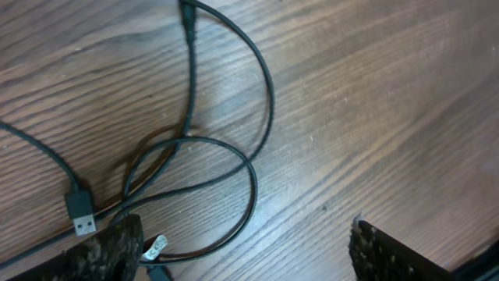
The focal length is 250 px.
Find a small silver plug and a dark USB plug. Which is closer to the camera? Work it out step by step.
Small silver plug: at (156, 249), depth ≈ 19.9 cm
Dark USB plug: at (80, 218), depth ≈ 17.0 cm
Compare the depths: 17.0 < 19.9
Closer to the camera: dark USB plug
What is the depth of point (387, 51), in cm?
20.9
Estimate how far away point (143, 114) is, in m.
0.17
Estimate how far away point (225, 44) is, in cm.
17.8
